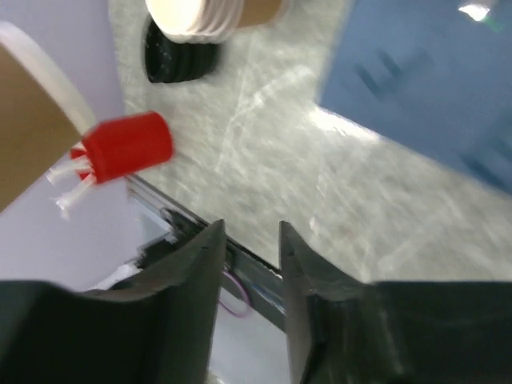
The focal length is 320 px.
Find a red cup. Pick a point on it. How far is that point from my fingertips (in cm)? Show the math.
Where the fingertips would meet: at (250, 229), depth: about 14.9 cm
Red cup: at (125, 146), depth: about 53.5 cm
Forward = object depth - fingertip depth = 53.5 - 14.9 = 38.6 cm
Right of the fingertips: about -22.9 cm
Down from the fingertips: about -9.4 cm
Total distance = sqrt(forward^2 + right^2 + down^2) = sqrt(38.6^2 + (-22.9)^2 + (-9.4)^2) = 45.9 cm
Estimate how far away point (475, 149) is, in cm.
26.9
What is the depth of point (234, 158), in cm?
49.3
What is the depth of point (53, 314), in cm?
3.9
